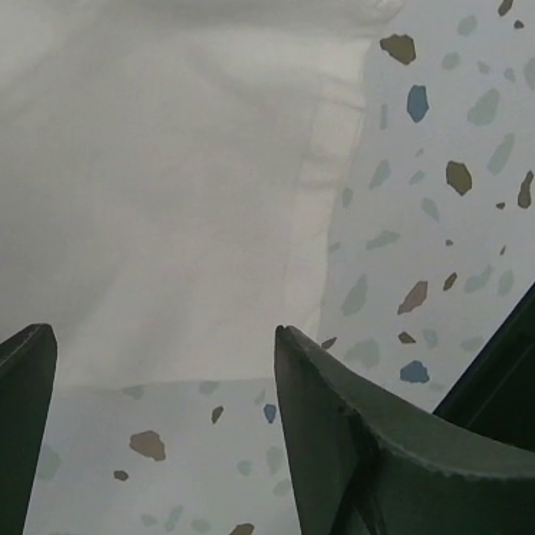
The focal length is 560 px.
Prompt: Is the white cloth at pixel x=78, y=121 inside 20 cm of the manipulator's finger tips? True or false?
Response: true

